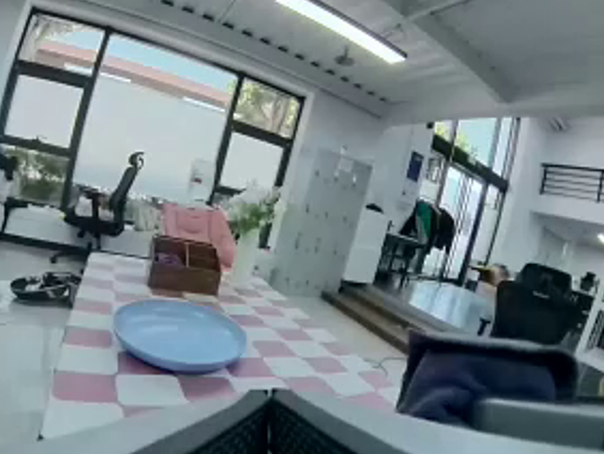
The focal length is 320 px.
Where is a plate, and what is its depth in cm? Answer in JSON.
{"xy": [174, 335], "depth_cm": 58.7}
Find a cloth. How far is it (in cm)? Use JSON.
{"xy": [183, 221], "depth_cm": 272.7}
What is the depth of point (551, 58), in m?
2.096
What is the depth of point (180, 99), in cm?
365.6
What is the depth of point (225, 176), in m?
4.035
